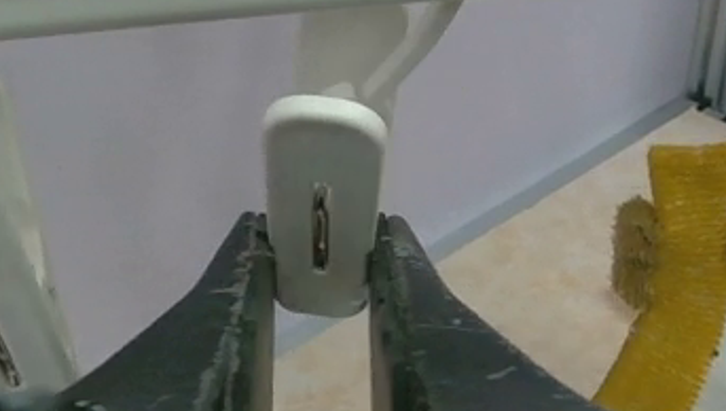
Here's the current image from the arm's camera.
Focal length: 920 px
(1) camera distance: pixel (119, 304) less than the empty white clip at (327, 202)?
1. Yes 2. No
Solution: 2. No
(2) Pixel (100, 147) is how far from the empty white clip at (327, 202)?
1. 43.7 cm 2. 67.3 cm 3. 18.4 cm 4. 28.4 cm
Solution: 1. 43.7 cm
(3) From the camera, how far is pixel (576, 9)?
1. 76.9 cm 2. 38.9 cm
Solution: 1. 76.9 cm
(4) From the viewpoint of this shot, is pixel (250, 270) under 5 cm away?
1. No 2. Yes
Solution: 1. No
